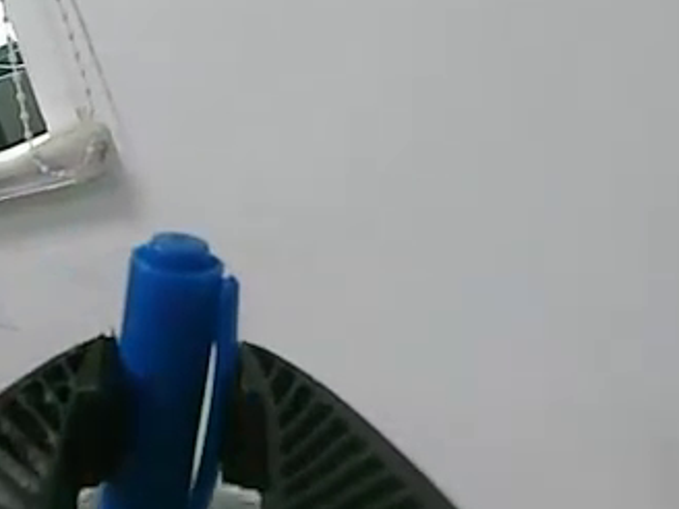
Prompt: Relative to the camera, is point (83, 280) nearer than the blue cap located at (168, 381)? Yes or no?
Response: no

